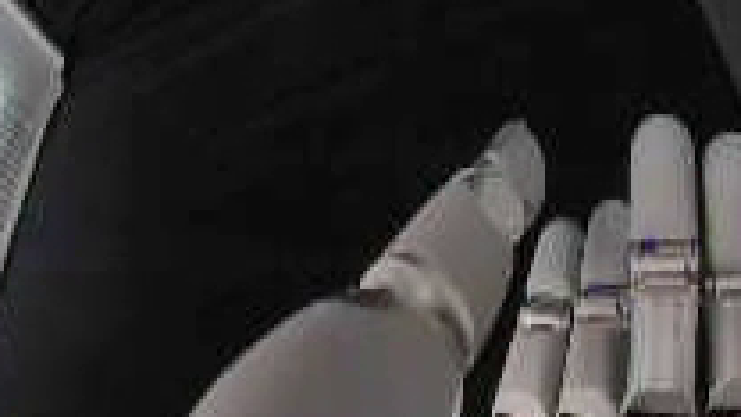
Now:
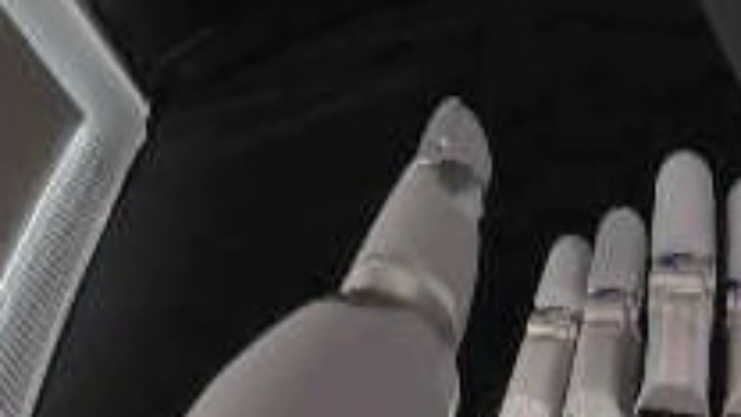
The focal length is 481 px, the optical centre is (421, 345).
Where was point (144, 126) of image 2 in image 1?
[59, 77]
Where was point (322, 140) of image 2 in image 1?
[238, 60]
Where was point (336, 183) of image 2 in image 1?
[254, 101]
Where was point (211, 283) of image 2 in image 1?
[135, 225]
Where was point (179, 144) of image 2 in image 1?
[97, 90]
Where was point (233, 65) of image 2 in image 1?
[145, 0]
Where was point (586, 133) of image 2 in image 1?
[510, 17]
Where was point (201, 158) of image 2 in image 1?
[118, 100]
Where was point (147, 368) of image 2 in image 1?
[79, 326]
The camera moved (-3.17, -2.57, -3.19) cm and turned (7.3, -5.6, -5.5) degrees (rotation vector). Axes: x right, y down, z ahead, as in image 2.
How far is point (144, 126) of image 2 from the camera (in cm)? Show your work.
In image 1: (59, 77)
Lens distortion: too large to triangulate
Depth ≈ 164.7 cm
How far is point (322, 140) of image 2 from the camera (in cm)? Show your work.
In image 1: (238, 60)
Lens distortion: too large to triangulate
Depth ≈ 110.0 cm
